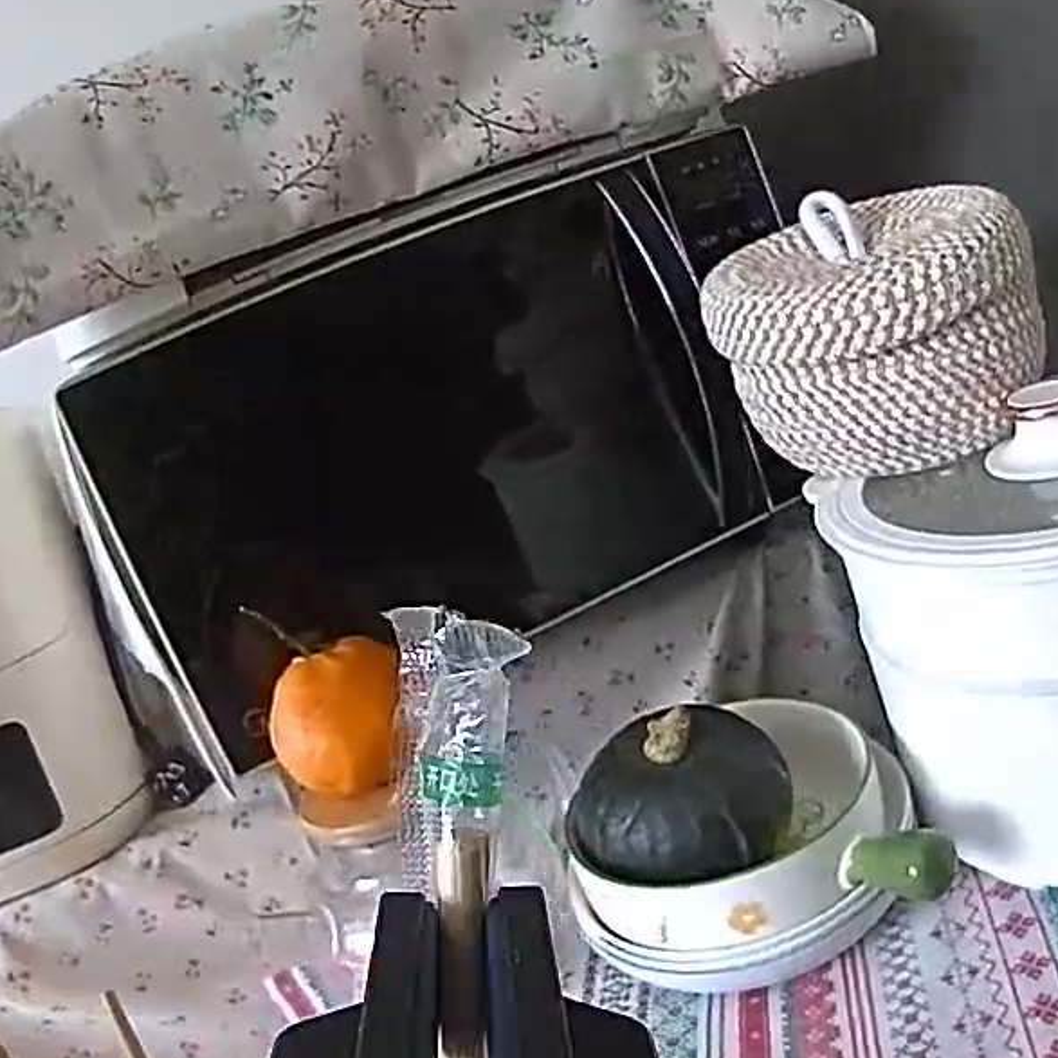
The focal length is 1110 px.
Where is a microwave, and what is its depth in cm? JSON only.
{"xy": [474, 402], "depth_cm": 62.3}
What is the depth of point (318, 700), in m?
0.506
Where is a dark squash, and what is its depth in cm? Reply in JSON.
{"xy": [685, 801], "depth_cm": 47.3}
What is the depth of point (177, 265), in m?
0.518
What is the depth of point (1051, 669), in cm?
38.8
